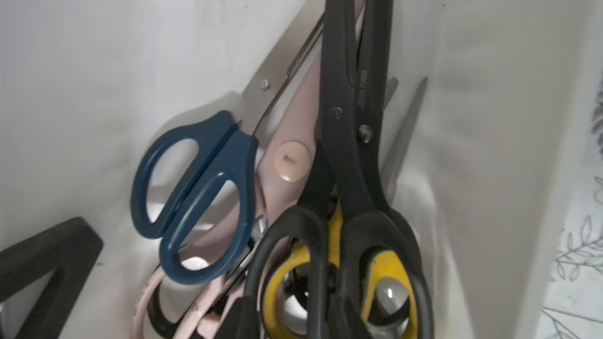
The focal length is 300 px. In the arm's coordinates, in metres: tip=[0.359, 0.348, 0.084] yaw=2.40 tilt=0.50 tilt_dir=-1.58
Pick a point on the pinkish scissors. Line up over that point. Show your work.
Pinkish scissors: at (291, 160)
Spot straight below the gripper: (298, 301)
Gap right in the picture ≈ -0.013 m
Gap up in the picture ≈ 0.038 m
Picture right, in the arm's axes = (cos(yaw), sin(yaw)) = (cos(2.40), sin(2.40)) = (-0.737, 0.675)
Picture up, in the arm's axes = (-sin(yaw), cos(yaw)) = (-0.675, -0.737)
Move = gap right · picture right + gap up · picture up = -0.013 · (-0.737, 0.675) + 0.038 · (-0.675, -0.737) = (-0.016, -0.037) m
New position = tip + move = (0.359, 0.348) + (-0.016, -0.037) = (0.343, 0.311) m
Length of the move = √((-0.016)² + (-0.037)²) = 0.040 m
Lined up to begin with (within 0.02 m)? 0.040 ≥ 0.02, so no
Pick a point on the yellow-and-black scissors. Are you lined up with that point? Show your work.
Yellow-and-black scissors: at (387, 262)
Spot straight below the gripper: (298, 301)
Gap right in the picture ≈ 0.027 m
Gap up in the picture ≈ 0.009 m
Picture right, in the arm's axes = (cos(yaw), sin(yaw)) = (cos(2.40), sin(2.40)) = (-0.737, 0.675)
Picture up, in the arm's axes = (-sin(yaw), cos(yaw)) = (-0.675, -0.737)
Move = gap right · picture right + gap up · picture up = 0.027 · (-0.737, 0.675) + 0.009 · (-0.675, -0.737) = (-0.026, 0.012) m
New position = tip + move = (0.359, 0.348) + (-0.026, 0.012) = (0.333, 0.360) m
Length of the move = √((-0.026)² + 0.012²) = 0.029 m
Lined up (within 0.02 m)? 0.029 ≥ 0.02, so no
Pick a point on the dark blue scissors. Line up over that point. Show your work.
Dark blue scissors: at (226, 160)
Spot straight below the gripper: (298, 301)
Gap right in the picture ≈ -0.042 m
Gap up in the picture ≈ 0.037 m
Picture right, in the arm's axes = (cos(yaw), sin(yaw)) = (cos(2.40), sin(2.40)) = (-0.737, 0.675)
Picture up, in the arm's axes = (-sin(yaw), cos(yaw)) = (-0.675, -0.737)
Move = gap right · picture right + gap up · picture up = -0.042 · (-0.737, 0.675) + 0.037 · (-0.675, -0.737) = (0.006, -0.056) m
New position = tip + move = (0.359, 0.348) + (0.006, -0.056) = (0.365, 0.292) m
Length of the move = √(0.006² + (-0.056)²) = 0.056 m
Lined up to begin with (within 0.02 m)? 0.056 ≥ 0.02, so no
